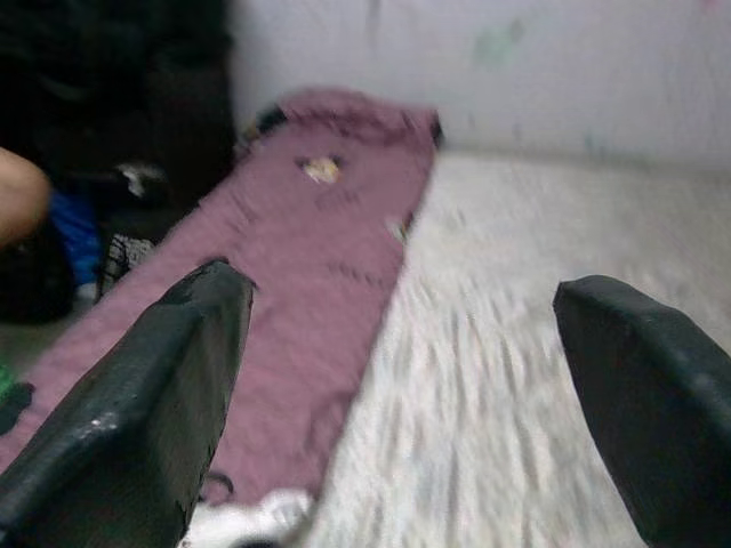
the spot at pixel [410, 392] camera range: 575 millimeters
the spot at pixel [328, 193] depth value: 973 millimeters
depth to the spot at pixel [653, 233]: 920 millimeters
